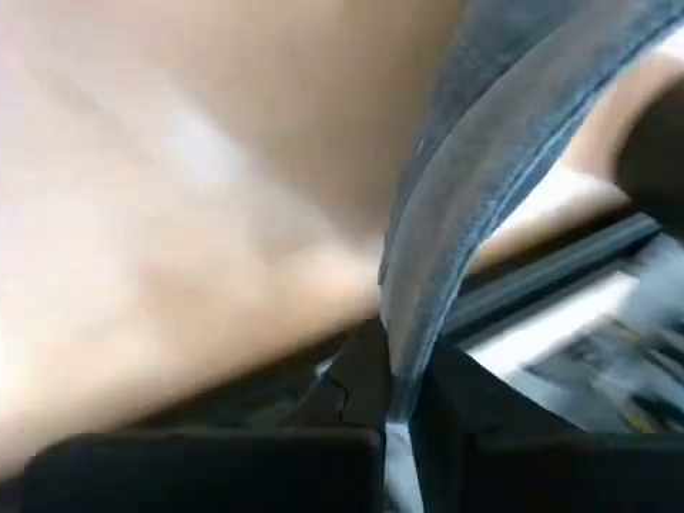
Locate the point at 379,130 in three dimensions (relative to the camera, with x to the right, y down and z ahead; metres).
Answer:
(0.016, -0.055, 0.200)

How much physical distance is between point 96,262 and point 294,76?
0.101 metres

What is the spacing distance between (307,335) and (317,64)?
0.500 feet

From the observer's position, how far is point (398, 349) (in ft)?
0.283

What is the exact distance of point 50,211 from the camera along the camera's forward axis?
152mm

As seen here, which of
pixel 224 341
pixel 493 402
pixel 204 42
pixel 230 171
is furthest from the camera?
pixel 224 341

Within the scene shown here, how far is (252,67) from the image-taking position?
157 millimetres

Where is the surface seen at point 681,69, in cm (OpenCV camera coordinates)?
(21.7, -12.0, 29.0)

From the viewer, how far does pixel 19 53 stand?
12.3 cm

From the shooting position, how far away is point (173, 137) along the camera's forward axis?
0.158m

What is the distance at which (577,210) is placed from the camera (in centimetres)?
32.9

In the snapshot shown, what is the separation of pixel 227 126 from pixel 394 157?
8.2 centimetres

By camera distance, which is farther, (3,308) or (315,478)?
(3,308)

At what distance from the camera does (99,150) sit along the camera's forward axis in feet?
0.485

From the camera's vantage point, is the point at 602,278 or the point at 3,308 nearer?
the point at 3,308

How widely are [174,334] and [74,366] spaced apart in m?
0.042

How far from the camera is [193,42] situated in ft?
0.467

